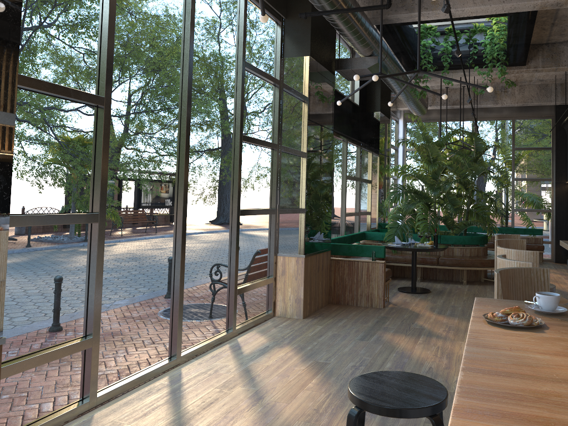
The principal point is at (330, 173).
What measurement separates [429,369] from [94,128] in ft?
11.0

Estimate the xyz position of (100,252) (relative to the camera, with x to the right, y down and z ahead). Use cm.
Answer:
(-161, 55, 343)

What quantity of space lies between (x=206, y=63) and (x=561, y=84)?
1007 cm

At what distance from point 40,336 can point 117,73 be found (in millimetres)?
1864

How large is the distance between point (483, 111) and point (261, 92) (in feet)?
29.5

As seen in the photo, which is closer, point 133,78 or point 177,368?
point 133,78

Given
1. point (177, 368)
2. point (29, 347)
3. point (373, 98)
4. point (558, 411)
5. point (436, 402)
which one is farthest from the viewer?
point (373, 98)

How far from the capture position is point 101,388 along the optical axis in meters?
3.53

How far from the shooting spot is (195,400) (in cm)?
356

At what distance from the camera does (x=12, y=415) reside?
288 centimetres

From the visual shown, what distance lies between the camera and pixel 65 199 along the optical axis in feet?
10.6

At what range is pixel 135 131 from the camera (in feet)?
12.6

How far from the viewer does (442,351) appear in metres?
4.87

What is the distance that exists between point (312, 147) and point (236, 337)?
8.09 feet

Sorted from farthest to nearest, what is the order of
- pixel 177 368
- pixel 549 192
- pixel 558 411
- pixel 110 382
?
1. pixel 549 192
2. pixel 177 368
3. pixel 110 382
4. pixel 558 411

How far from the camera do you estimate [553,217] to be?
12696 millimetres

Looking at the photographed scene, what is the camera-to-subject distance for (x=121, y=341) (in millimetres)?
3719

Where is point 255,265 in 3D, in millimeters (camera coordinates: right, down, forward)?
(-886, 1079, 5787)

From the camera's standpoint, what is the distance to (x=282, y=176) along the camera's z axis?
20.5 feet

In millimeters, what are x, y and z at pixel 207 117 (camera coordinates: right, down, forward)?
(-1207, -548, 4797)

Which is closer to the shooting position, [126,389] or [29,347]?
[29,347]

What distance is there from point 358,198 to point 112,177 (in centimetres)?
672

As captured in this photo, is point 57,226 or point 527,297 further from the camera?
point 57,226
